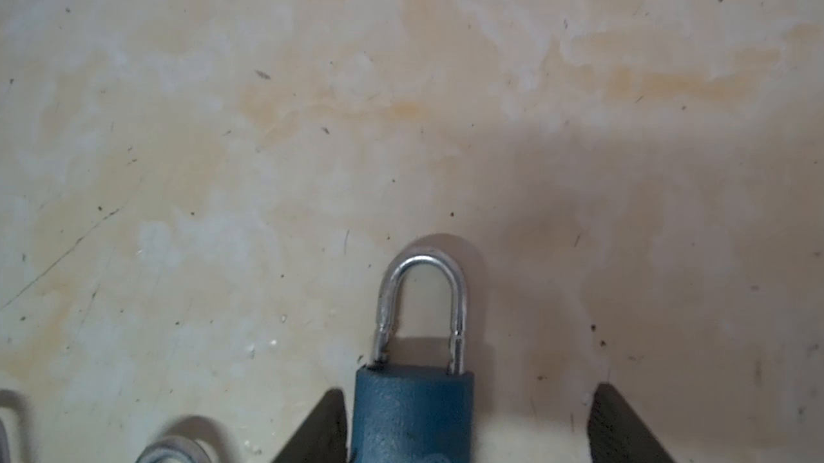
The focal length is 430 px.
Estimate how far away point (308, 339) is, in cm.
15.0
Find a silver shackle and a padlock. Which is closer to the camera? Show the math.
Silver shackle: pixel (415, 255), depth ≈ 15.0 cm
Padlock: pixel (412, 433), depth ≈ 12.4 cm
Comparison: 12.4 < 15.0
Closer: padlock
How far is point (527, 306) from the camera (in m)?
0.144
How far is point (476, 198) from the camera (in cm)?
15.3
